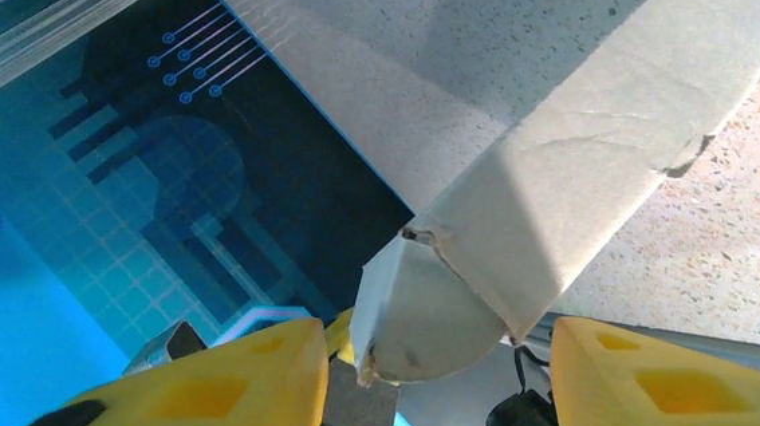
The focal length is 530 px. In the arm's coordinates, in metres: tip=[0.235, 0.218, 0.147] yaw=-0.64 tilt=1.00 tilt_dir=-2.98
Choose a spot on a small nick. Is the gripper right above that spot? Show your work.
Small nick: pixel (684, 157)
Where the gripper would land: (495, 288)
Offset right in the image ≈ 0.008 m
Offset up in the image ≈ 0.002 m
Image right, in the arm's axes = (cos(yaw), sin(yaw)) = (cos(-0.64), sin(-0.64)) = (0.802, -0.597)
Image up, in the arm's axes = (-sin(yaw), cos(yaw)) = (0.597, 0.802)
Move = offset right × image right + offset up × image up = 0.008 × (0.802, -0.597) + 0.002 × (0.597, 0.802) = (0.008, -0.003) m
New position = tip + move = (0.235, 0.218) + (0.008, -0.003) = (0.243, 0.215) m
Length of the move = √(0.008² + (-0.003)²) = 0.009 m
Lined up (within 0.02 m)? 0.009 < 0.02, so yes
